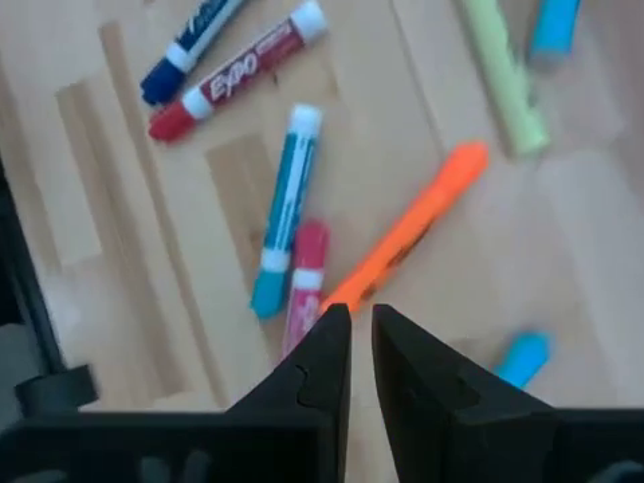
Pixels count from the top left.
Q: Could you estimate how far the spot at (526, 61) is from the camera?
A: ~22.9 centimeters
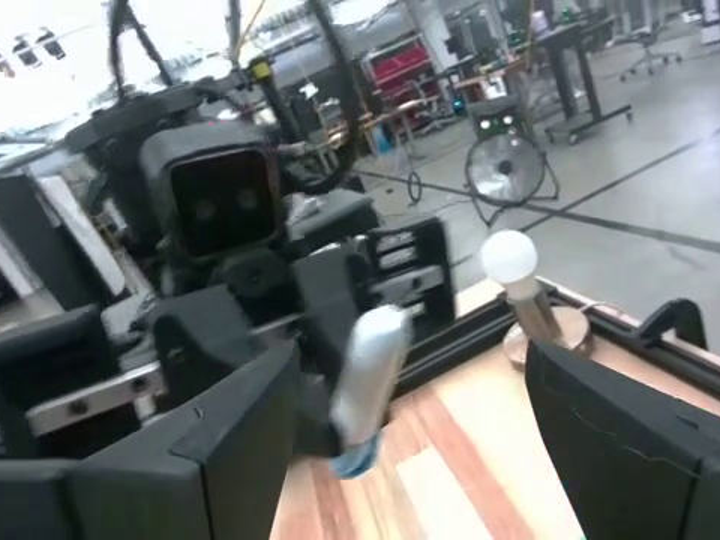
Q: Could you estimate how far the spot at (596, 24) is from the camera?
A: ~442.3 centimeters
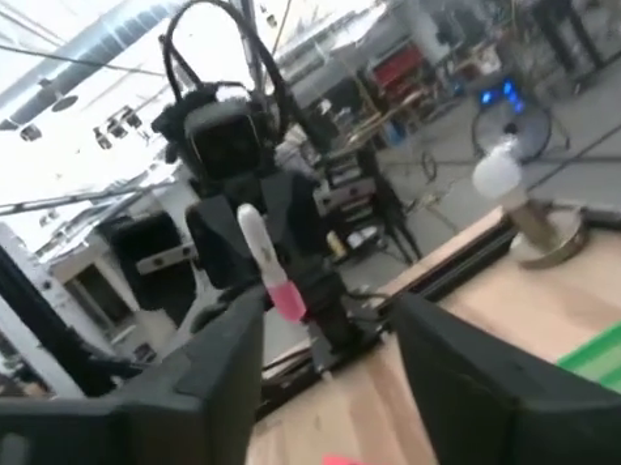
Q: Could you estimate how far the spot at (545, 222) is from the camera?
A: ~57.4 centimeters
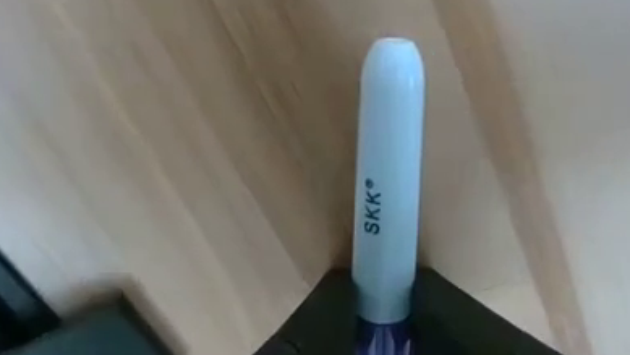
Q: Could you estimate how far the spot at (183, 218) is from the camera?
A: ~10.3 centimeters
